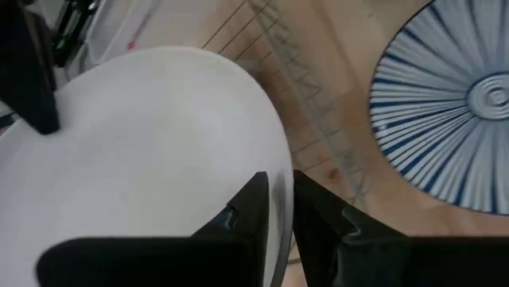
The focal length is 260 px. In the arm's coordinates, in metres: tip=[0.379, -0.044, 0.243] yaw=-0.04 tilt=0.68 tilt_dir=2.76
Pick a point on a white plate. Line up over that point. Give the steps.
White plate: at (170, 135)
Going straight down, the gripper lands at: (384, 137)
Gap right in the picture ≈ -0.079 m
Gap up in the picture ≈ 0.017 m
Picture right, in the arm's axes = (cos(yaw), sin(yaw)) = (cos(-0.04), sin(-0.04)) = (0.999, -0.040)
Picture up, in the arm's axes = (-sin(yaw), cos(yaw)) = (0.040, 0.999)
Move = gap right × picture right + gap up × picture up = -0.079 × (0.999, -0.040) + 0.017 × (0.040, 0.999) = (-0.078, 0.020) m
Goal = tip + move = (0.379, -0.044) + (-0.078, 0.020) = (0.301, -0.024) m
Distance to move = √((-0.078)² + 0.020²) = 0.081 m
Already lined up (within 0.02 m)? 0.081 ≥ 0.02, so no
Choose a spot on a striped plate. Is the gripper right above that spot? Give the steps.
Striped plate: at (439, 100)
Going straight down, the gripper lands at: (384, 137)
Gap right in the picture ≈ 0.047 m
Gap up in the picture ≈ 0.042 m
Picture right, in the arm's axes = (cos(yaw), sin(yaw)) = (cos(-0.04), sin(-0.04)) = (0.999, -0.040)
Picture up, in the arm's axes = (-sin(yaw), cos(yaw)) = (0.040, 0.999)
Move = gap right × picture right + gap up × picture up = 0.047 × (0.999, -0.040) + 0.042 × (0.040, 0.999) = (0.049, 0.040) m
Goal = tip + move = (0.379, -0.044) + (0.049, 0.040) = (0.428, -0.004) m
Distance to move = √(0.049² + 0.040²) = 0.063 m
Lined up (within 0.02 m)? 0.063 ≥ 0.02, so no
